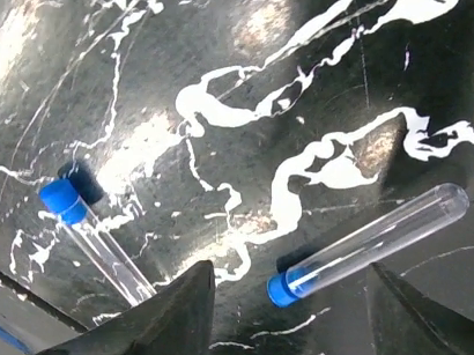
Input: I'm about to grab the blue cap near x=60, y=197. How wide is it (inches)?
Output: Something like 0.5 inches.
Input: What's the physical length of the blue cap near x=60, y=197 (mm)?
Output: My estimate is 18 millimeters.
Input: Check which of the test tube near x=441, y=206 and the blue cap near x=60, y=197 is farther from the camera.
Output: The blue cap is the more distant one.
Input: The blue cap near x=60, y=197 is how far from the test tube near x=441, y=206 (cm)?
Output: 14.4 centimeters
